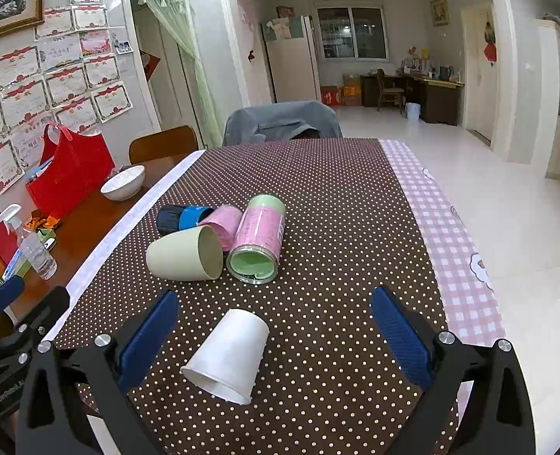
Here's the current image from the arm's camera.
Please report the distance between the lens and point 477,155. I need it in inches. 82.5in
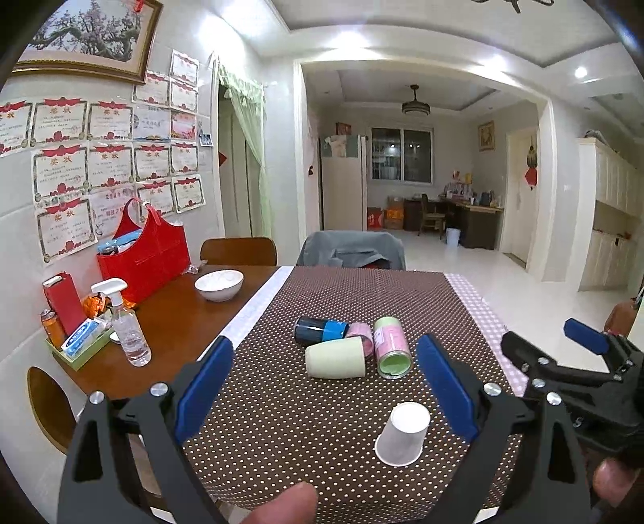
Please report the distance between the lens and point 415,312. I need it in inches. 26.0in
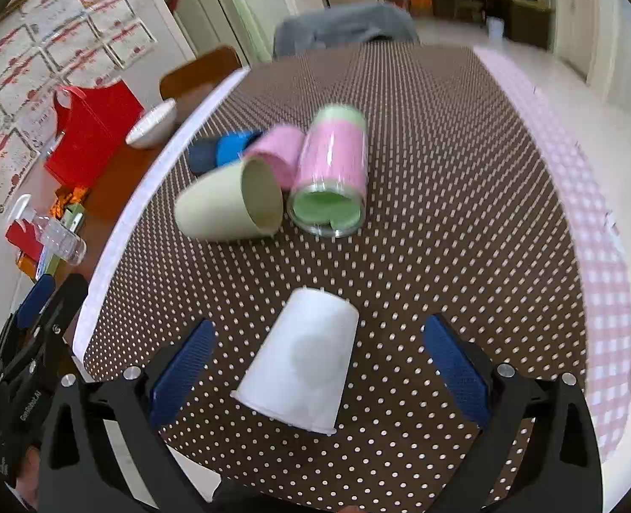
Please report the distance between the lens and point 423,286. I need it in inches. 8.0in
